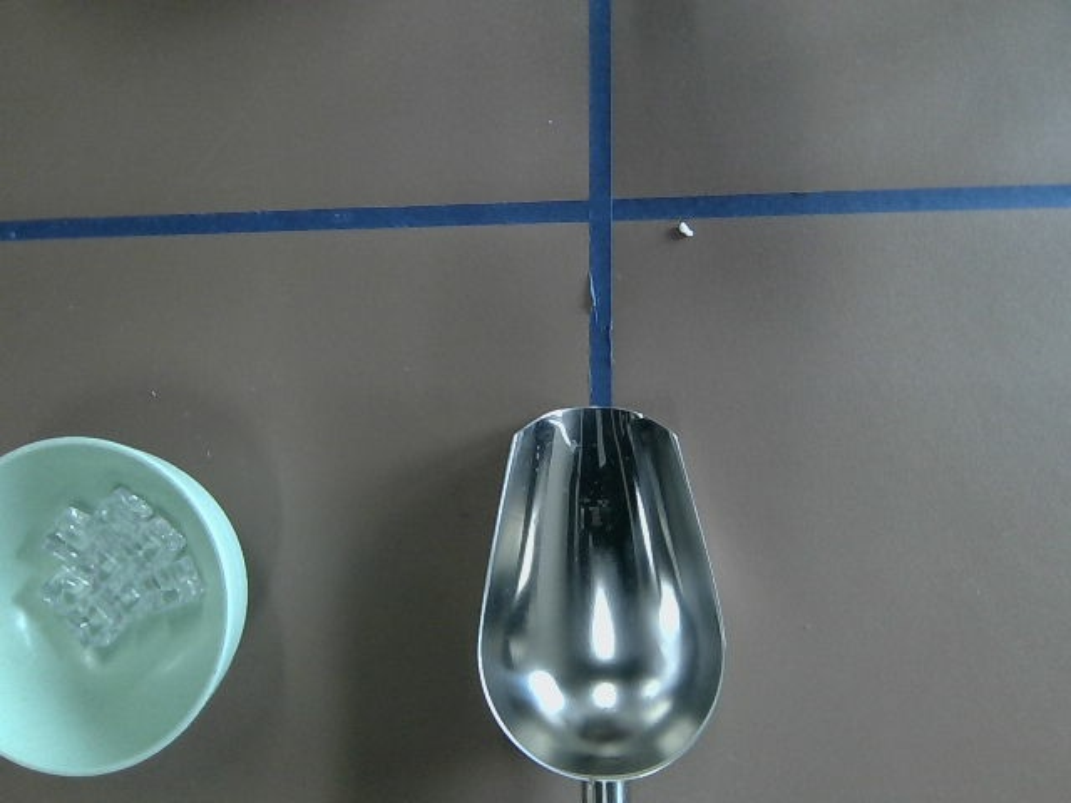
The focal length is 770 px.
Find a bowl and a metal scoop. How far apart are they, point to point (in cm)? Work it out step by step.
Bowl: pixel (166, 705), depth ≈ 34.0 cm
Metal scoop: pixel (601, 601), depth ≈ 31.6 cm
Offset in the image plane ≈ 19.7 cm
Depth offset = 34.0 - 31.6 = 2.4 cm
Total distance = √(offset in the image plane² + depth offset²) = √(19.7² + 2.4²) = 19.8 cm
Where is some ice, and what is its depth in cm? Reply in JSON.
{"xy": [117, 571], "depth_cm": 36.1}
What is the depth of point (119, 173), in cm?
37.7
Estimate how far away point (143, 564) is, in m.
0.36
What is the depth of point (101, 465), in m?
0.34
